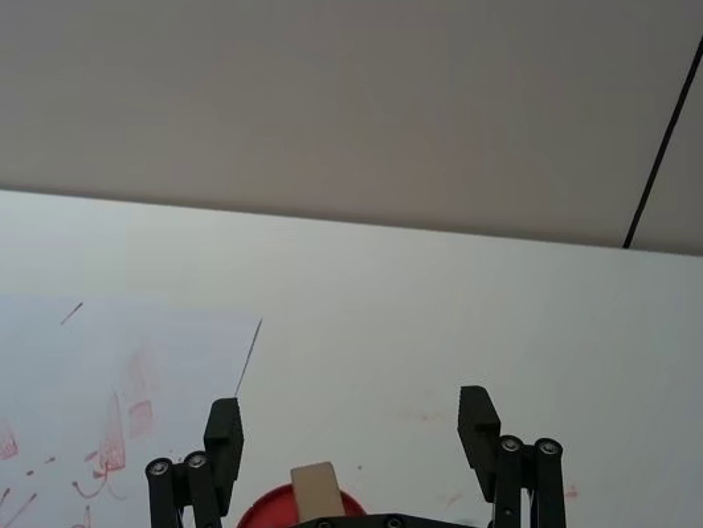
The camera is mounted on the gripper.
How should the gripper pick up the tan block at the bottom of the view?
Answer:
Line the jaws up on opposite sides of the block, close them gently, and lift it straight up without knocking the round red item beside it.
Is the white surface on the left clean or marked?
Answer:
It is marked with red streaks and smudges.
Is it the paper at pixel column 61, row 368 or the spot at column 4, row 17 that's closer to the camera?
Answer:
paper at pixel column 61, row 368
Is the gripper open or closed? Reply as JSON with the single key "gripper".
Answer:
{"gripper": "open"}
